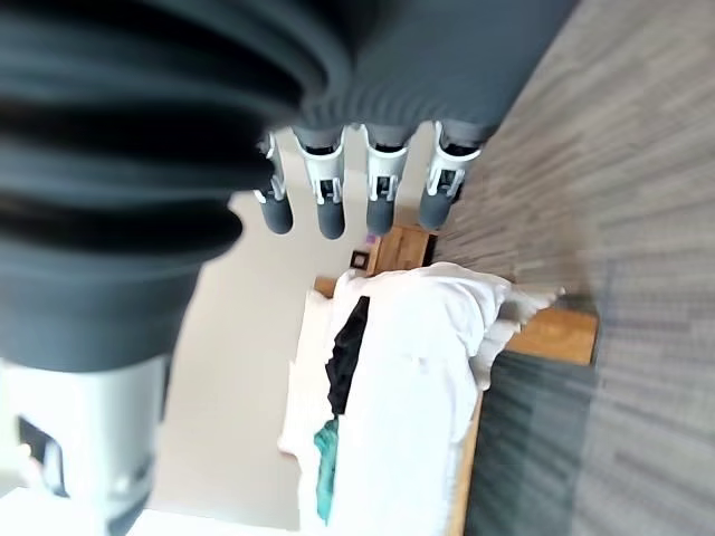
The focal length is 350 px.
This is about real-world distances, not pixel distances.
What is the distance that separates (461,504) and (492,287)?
54.3cm

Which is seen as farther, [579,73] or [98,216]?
[579,73]

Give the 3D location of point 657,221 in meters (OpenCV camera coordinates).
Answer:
(0.698, -0.140, 0.776)

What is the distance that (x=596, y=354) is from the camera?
865 millimetres

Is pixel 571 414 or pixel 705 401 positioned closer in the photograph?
pixel 705 401

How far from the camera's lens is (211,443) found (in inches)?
85.60

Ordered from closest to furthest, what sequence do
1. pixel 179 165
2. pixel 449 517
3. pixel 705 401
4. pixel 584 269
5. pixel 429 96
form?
pixel 179 165 < pixel 429 96 < pixel 705 401 < pixel 449 517 < pixel 584 269

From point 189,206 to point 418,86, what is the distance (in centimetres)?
5.7

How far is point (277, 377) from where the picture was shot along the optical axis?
2194 millimetres

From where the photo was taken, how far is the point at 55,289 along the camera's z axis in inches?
2.74

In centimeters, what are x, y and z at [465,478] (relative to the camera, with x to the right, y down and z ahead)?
(30.7, 47.7, 87.3)

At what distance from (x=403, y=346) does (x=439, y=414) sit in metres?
0.179

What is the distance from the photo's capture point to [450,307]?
2.594 ft

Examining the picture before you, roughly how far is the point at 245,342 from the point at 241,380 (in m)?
0.236

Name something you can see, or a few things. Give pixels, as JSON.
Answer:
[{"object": "black garment", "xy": [349, 353]}]

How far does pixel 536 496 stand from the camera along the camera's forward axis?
0.963 metres

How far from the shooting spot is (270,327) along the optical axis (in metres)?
2.181

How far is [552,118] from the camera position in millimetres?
1214
